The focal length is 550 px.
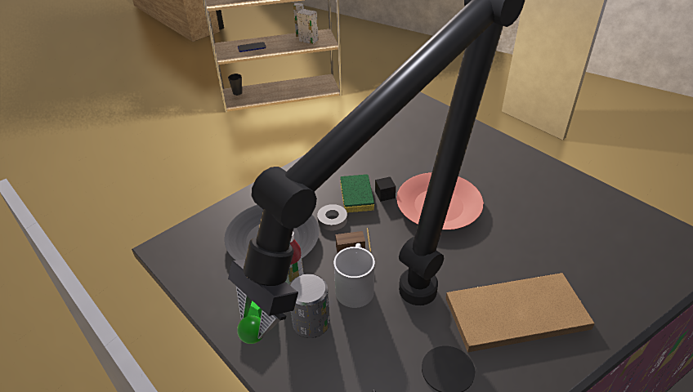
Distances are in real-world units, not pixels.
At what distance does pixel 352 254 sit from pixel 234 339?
0.934 feet

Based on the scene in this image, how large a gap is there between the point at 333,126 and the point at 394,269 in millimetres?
1805

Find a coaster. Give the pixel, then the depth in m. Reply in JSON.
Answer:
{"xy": [448, 369], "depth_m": 0.993}

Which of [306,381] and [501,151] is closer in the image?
[306,381]

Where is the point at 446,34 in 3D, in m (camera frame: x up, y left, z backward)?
(0.225, -0.140, -0.762)

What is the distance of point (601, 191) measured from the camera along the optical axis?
1.353m

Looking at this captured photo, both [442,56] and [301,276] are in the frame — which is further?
[301,276]

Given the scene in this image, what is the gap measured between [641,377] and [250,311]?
0.685 m

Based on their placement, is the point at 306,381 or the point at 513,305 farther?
the point at 513,305

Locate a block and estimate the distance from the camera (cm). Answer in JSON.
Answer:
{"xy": [350, 240], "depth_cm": 118.8}

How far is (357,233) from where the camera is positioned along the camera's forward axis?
47.43 inches

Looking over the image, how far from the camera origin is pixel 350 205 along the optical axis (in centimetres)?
129.8

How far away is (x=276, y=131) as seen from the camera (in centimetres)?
286.6

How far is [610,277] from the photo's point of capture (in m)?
1.150

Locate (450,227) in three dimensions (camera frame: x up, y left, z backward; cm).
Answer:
(-7.2, -23.7, -124.3)

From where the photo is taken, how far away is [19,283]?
2.130 m

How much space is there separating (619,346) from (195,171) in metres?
2.071

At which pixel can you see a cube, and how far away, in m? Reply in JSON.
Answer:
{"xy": [385, 189], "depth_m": 1.319}

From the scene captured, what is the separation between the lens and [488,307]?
1.073 meters

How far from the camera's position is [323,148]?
2.360 ft
